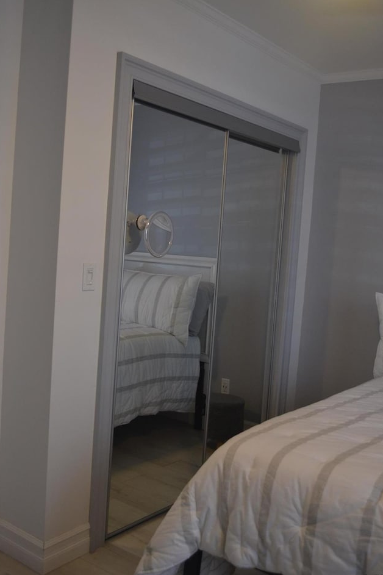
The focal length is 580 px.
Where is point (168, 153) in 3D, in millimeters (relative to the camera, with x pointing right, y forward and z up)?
(-108, 2760, 634)

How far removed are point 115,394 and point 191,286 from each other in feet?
2.33

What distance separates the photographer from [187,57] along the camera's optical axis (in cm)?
278

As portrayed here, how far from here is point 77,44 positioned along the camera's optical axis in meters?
2.24

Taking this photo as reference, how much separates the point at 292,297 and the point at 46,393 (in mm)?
1983

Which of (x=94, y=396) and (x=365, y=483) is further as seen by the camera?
(x=94, y=396)

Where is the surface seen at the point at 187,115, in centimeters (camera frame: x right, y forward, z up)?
(-2, 280, 83)

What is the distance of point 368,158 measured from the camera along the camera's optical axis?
146 inches

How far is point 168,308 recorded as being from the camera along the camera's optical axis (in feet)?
9.33

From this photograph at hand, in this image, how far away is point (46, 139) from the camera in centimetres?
230

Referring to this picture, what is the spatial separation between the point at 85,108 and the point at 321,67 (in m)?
1.95

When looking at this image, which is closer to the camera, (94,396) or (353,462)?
(353,462)

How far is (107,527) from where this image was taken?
2.59 m

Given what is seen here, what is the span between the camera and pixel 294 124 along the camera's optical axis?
361 centimetres

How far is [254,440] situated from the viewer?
1.90 metres

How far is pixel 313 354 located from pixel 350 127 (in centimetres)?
151

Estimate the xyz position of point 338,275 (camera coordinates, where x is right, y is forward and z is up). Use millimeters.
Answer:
(959, 3820, 80)

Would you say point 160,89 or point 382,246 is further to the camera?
point 382,246

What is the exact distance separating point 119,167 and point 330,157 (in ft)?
6.20

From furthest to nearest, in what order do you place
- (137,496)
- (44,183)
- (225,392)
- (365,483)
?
(225,392) → (137,496) → (44,183) → (365,483)

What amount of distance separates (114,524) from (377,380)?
151 centimetres

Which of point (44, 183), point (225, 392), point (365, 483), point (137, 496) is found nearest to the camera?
point (365, 483)

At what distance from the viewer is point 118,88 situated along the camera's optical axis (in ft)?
7.91
